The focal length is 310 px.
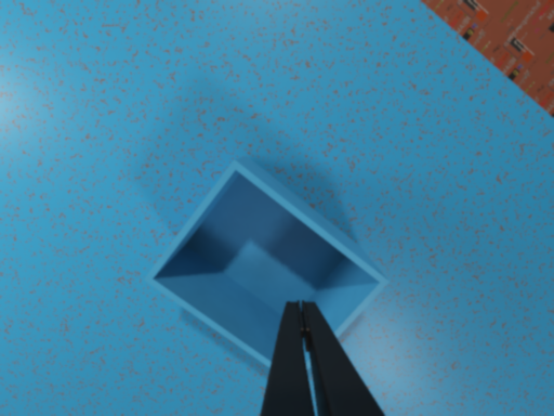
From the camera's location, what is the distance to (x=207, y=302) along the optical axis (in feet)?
0.82

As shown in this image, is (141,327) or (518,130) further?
(141,327)

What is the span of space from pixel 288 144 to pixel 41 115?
0.770 feet

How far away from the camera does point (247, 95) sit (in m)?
0.28

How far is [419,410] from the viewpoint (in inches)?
13.78

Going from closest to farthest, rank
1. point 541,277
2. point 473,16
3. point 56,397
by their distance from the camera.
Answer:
point 541,277, point 56,397, point 473,16

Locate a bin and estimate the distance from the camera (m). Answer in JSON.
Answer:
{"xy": [263, 262], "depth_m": 0.313}

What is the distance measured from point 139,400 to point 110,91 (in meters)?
0.33

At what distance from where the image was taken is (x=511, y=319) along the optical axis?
1.074 ft

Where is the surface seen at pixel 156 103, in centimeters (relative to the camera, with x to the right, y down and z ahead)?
(-11.3, -9.8, 28.6)

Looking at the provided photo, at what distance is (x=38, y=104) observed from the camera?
287mm

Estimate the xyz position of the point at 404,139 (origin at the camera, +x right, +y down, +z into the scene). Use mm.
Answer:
(121, -66, 291)

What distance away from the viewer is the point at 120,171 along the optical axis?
11.75 inches

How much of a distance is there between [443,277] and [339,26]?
26.7 centimetres

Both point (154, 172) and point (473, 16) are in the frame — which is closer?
point (154, 172)

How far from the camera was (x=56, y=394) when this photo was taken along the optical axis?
0.35m

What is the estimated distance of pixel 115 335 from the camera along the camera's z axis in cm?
33.3

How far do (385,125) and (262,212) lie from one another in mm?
145
